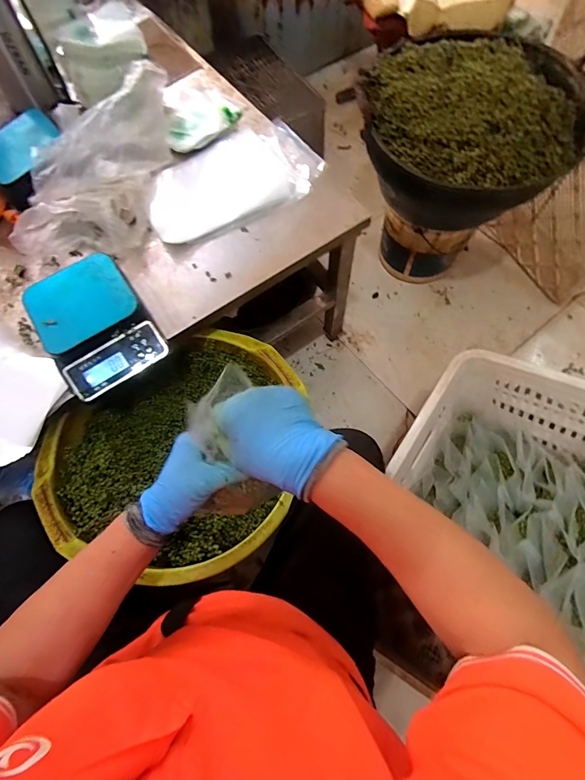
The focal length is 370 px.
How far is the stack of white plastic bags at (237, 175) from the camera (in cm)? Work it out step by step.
Opposite edges: (150, 223), (320, 156)
Actual size ≈ 34.8 cm
Size in pixels = √((320 − 150)² + (223 − 156)²) = 183 px
Depth = focal length × actual size ÷ size in pixels = 370 × 34.8 ÷ 183 = 70.4 cm
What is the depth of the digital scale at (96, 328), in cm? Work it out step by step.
Opposite edges: (59, 270), (128, 382)
Actual size ≈ 20.0 cm
Size in pixels = √((128 − 59)² + (382 − 270)²) = 132 px
Depth = focal length × actual size ÷ size in pixels = 370 × 20.0 ÷ 132 = 56.1 cm
